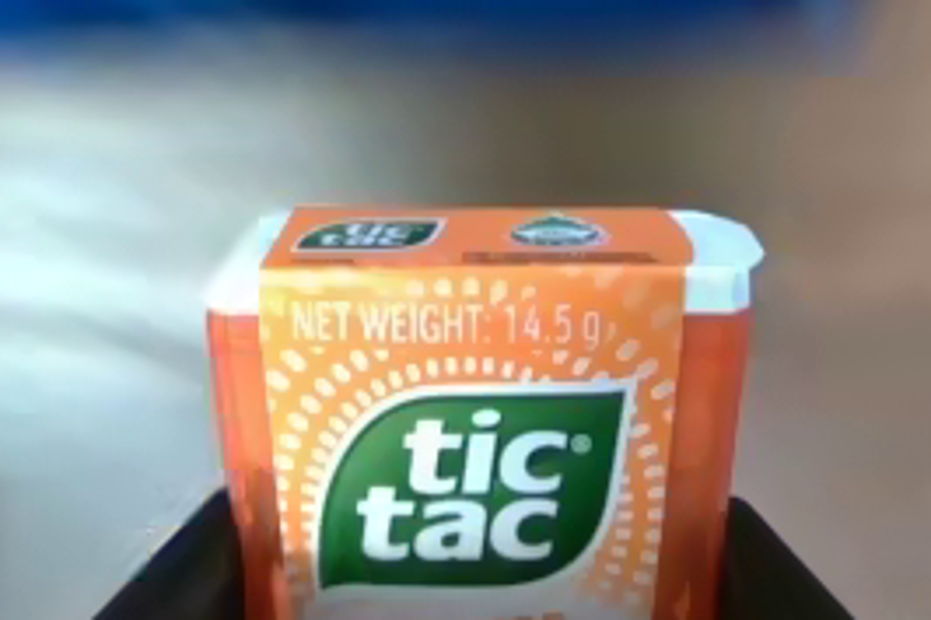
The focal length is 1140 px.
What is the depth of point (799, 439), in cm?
23.0
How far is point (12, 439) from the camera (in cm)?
21.9
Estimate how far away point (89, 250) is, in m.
0.221
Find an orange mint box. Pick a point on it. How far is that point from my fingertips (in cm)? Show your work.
Where the fingertips would meet: pixel (461, 570), depth ≈ 9.6 cm
Orange mint box: pixel (477, 359), depth ≈ 7.8 cm
Ahead = object depth - fingertip depth = 7.8 - 9.6 = -1.8 cm
Right of the fingertips ≈ 0.1 cm
Down from the fingertips ≈ -2.1 cm
Distance = √(ahead² + right² + down²) = √((-1.8)² + 0.1² + (-2.1)²) = 2.8 cm
